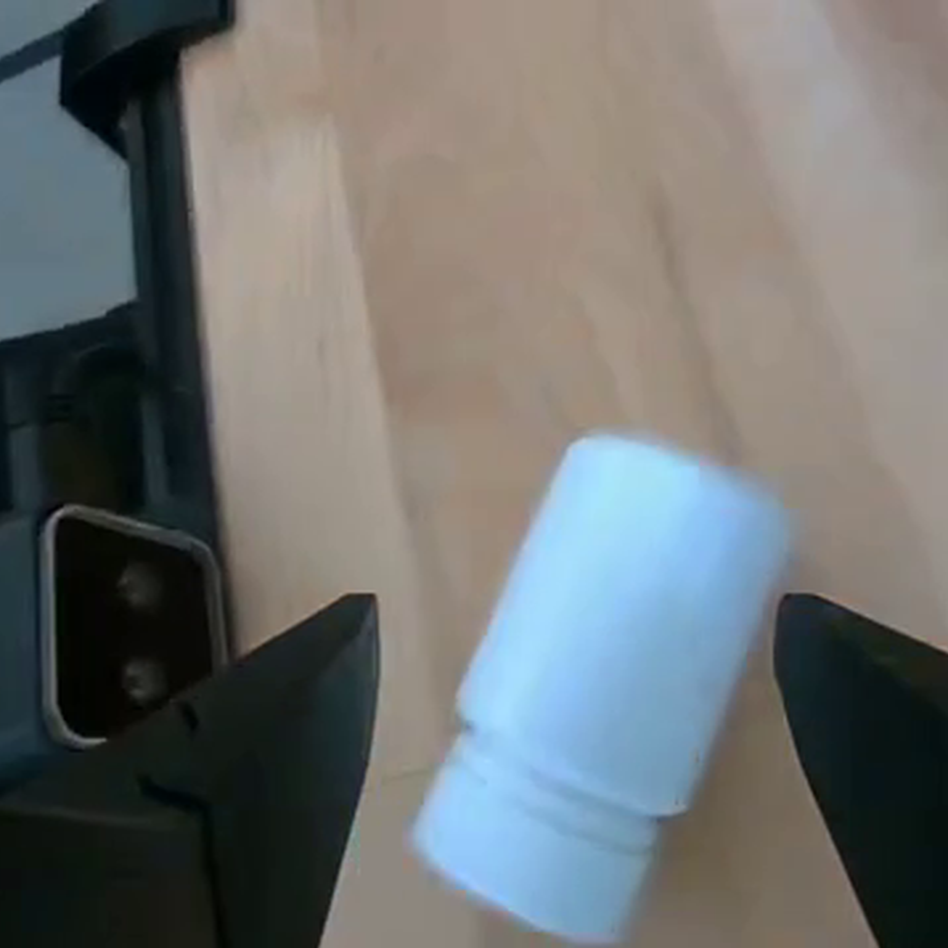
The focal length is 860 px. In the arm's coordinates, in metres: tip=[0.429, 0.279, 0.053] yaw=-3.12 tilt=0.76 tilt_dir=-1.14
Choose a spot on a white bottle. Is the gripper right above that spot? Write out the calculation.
White bottle: pixel (607, 692)
Going straight down, the gripper lands at: (589, 633)
Gap right in the image ≈ 0.002 m
Gap up in the image ≈ -0.007 m
Image right, in the arm's axes = (cos(yaw), sin(yaw)) = (cos(-3.12), sin(-3.12)) = (-1.000, -0.022)
Image up, in the arm's axes = (-sin(yaw), cos(yaw)) = (0.022, -1.000)
Move = gap right × image right + gap up × image up = 0.002 × (-1.000, -0.022) + (-0.007) × (0.022, -1.000) = (-0.002, 0.007) m
Goal = tip + move = (0.429, 0.279) + (-0.002, 0.007) = (0.427, 0.286) m
Distance to move = √((-0.002)² + 0.007²) = 0.007 m
Lined up (within 0.02 m)? 0.007 < 0.02, so yes
